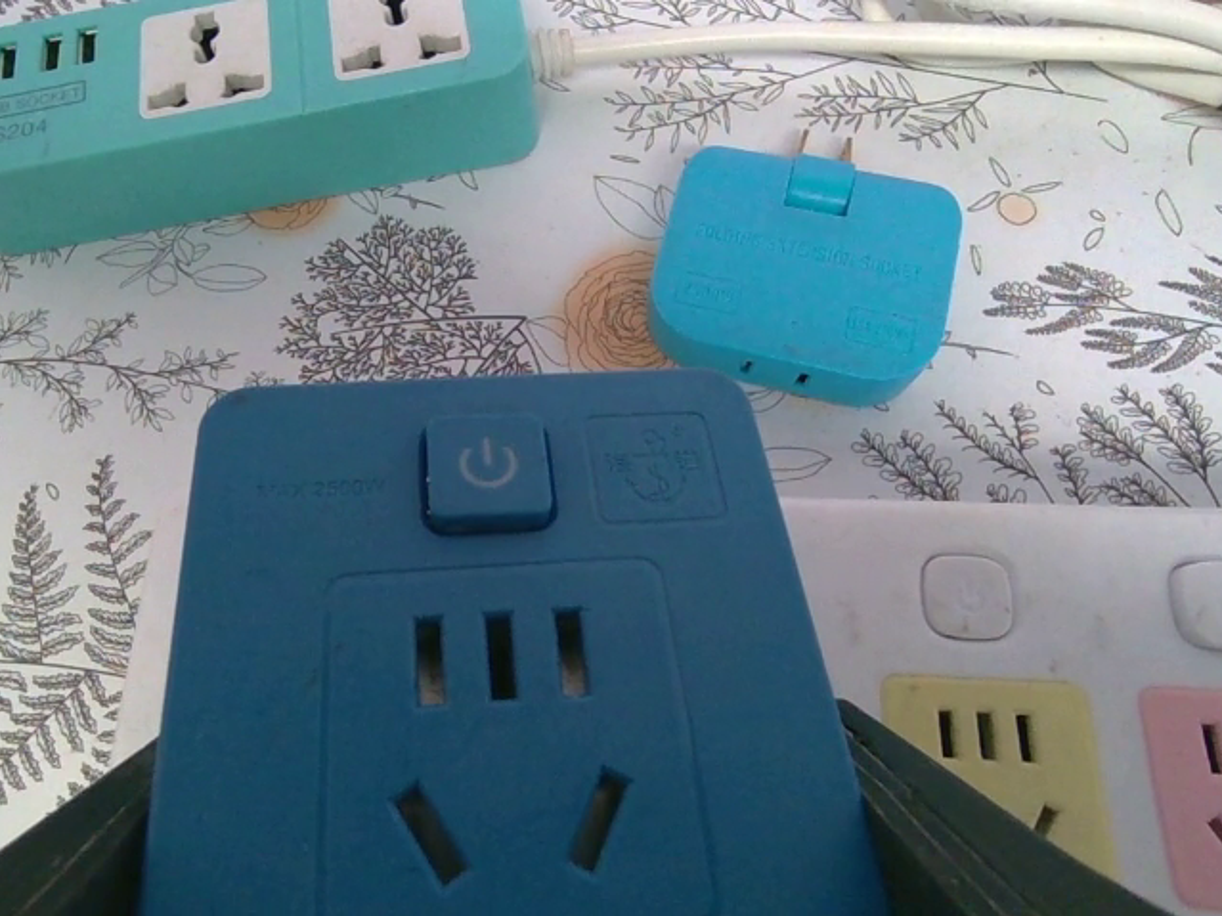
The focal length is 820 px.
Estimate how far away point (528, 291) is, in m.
0.209
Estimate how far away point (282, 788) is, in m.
0.071
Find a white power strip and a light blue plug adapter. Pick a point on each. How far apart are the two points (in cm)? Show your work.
White power strip: at (1108, 651), depth ~ 14.1 cm
Light blue plug adapter: at (809, 276), depth ~ 18.5 cm
Gap in the image plane ~ 8.3 cm
Depth gap = 18.5 - 14.1 = 4.4 cm
Total distance = sqrt(gap in the image plane**2 + depth gap**2) = sqrt(8.3**2 + 4.4**2) = 9.4 cm
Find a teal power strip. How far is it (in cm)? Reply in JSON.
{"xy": [224, 104], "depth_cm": 20.0}
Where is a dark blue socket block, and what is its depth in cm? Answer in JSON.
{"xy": [503, 574], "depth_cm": 8.0}
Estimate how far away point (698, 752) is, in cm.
7.4
